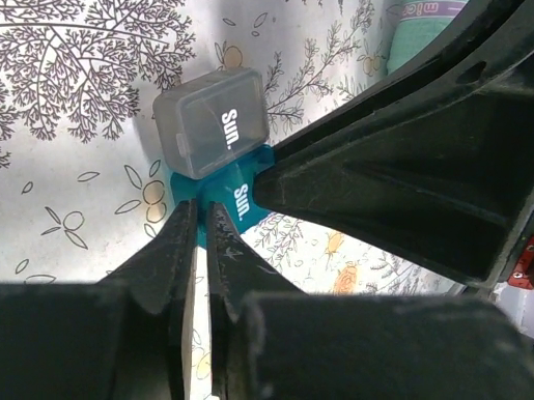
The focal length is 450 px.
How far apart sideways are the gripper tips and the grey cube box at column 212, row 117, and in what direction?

right 0.004 m

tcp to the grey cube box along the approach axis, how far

0.020 m

